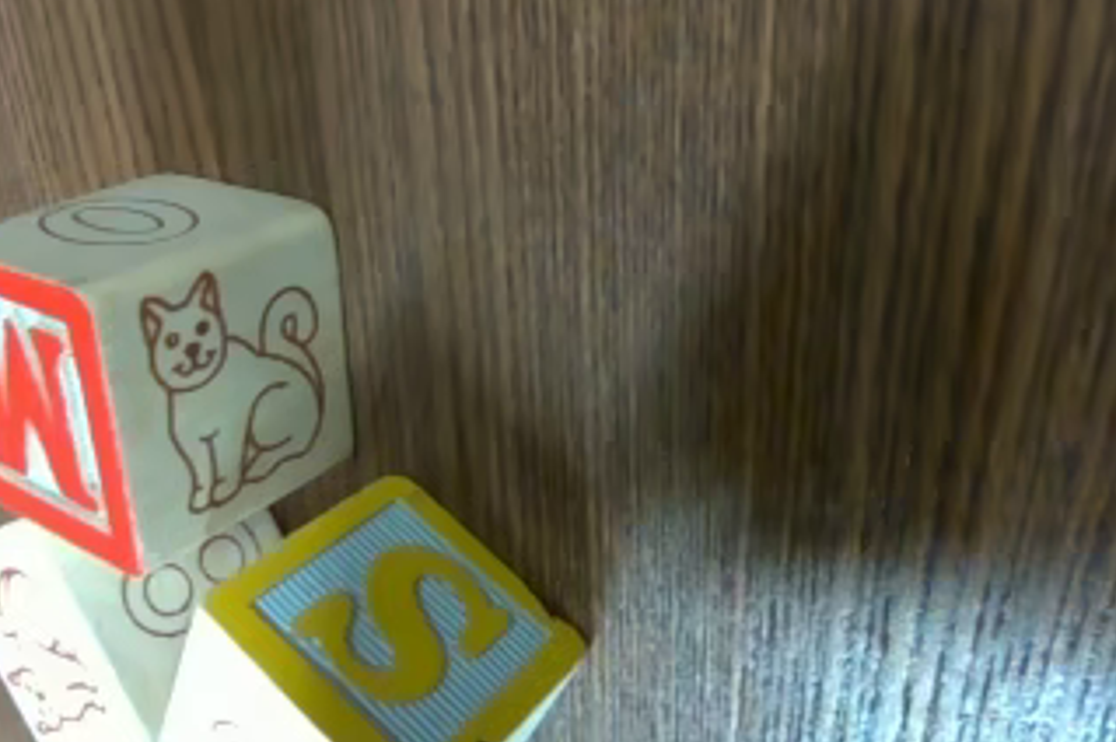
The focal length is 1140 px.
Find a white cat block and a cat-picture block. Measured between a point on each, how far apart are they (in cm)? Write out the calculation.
White cat block: pixel (75, 621), depth: about 12.5 cm
Cat-picture block: pixel (138, 309), depth: about 10.1 cm
Offset in the image plane: about 3.6 cm
Depth offset = 12.5 - 10.1 = 2.4 cm
Total distance = sqrt(offset in the image plane^2 + depth offset^2) = sqrt(3.6^2 + 2.4^2) = 4.3 cm
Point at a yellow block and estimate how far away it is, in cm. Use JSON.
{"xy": [393, 628], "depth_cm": 11.2}
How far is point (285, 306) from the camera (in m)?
0.12
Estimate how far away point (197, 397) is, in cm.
10.9
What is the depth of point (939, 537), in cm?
9.0
